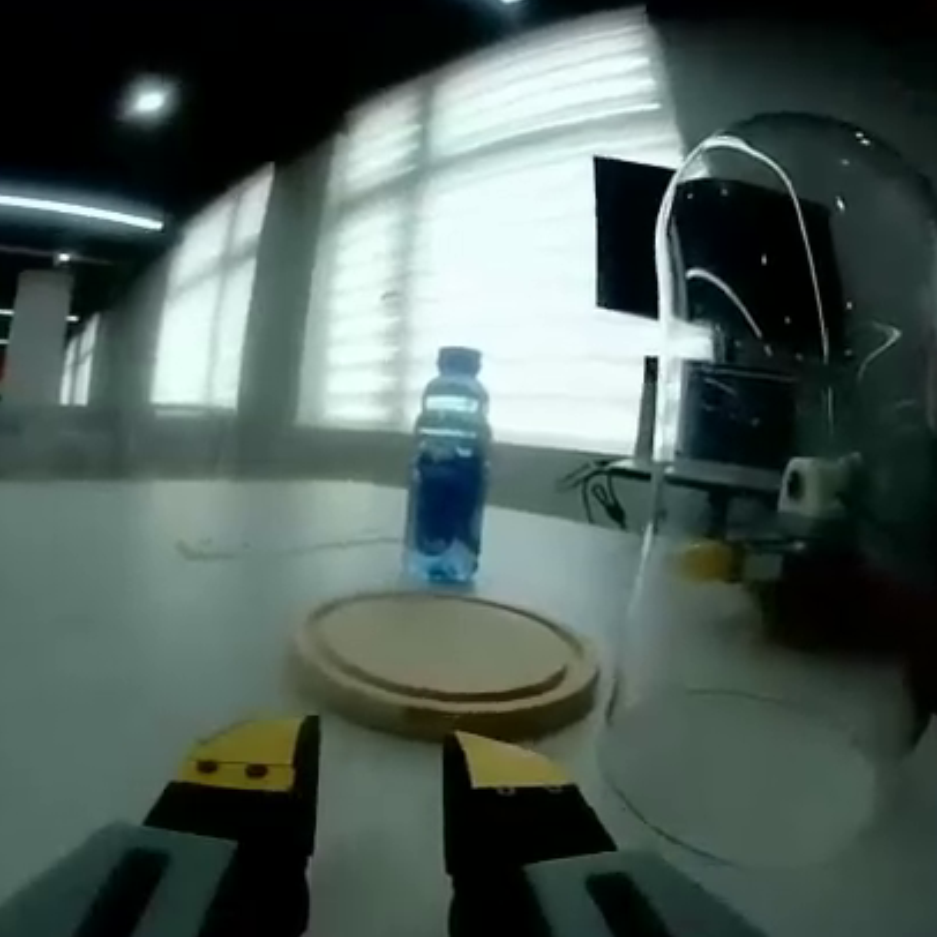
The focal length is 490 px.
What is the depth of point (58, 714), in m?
0.161
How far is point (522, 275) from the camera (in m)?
1.445
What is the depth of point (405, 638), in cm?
27.1
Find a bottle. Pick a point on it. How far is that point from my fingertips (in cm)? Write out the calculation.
Where the fingertips would meet: pixel (388, 704), depth ≈ 12.4 cm
Bottle: pixel (448, 467), depth ≈ 42.1 cm
Ahead = object depth - fingertip depth = 42.1 - 12.4 = 29.7 cm
Right of the fingertips ≈ 4.7 cm
Down from the fingertips ≈ -9.2 cm
Distance = sqrt(ahead^2 + right^2 + down^2) = sqrt(29.7^2 + 4.7^2 + (-9.2)^2) = 31.4 cm
